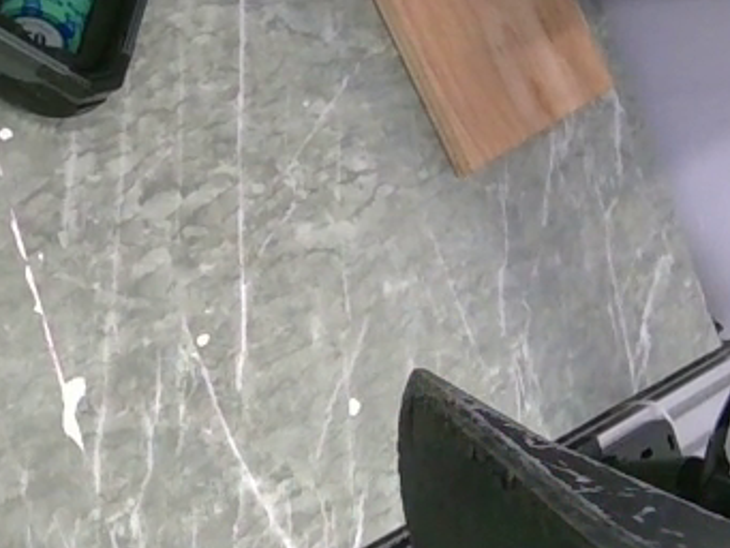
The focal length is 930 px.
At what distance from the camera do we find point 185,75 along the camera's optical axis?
50.0cm

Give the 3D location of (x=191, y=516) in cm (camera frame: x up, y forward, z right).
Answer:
(-11.7, 43.9, -8.3)

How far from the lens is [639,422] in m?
0.72

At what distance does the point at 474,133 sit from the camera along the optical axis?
65.0cm

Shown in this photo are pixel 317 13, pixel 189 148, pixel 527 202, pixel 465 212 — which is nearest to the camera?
pixel 189 148

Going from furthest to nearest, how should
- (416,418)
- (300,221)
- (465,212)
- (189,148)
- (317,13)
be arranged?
(465,212) > (317,13) > (300,221) > (189,148) > (416,418)

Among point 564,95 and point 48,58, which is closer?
point 48,58

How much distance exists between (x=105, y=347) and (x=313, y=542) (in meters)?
0.15

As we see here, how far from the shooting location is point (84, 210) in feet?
1.43

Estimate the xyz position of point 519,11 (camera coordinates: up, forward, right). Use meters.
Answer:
(0.195, 0.728, 0.110)

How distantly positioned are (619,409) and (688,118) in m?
0.29

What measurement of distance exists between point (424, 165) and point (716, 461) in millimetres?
241

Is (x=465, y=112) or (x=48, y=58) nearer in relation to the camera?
(x=48, y=58)

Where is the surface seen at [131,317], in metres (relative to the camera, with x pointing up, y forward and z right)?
(-0.022, 0.440, -0.113)

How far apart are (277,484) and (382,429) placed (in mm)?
85

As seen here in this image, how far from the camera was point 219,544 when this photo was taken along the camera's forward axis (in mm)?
447

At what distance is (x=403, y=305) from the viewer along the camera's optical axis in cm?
58.1

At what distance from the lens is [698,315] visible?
83.3 cm

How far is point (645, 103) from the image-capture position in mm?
896

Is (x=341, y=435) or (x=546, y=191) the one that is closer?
(x=341, y=435)

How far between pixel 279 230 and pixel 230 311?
0.206 feet

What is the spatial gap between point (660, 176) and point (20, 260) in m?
0.60

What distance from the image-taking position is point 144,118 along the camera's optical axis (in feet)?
1.55
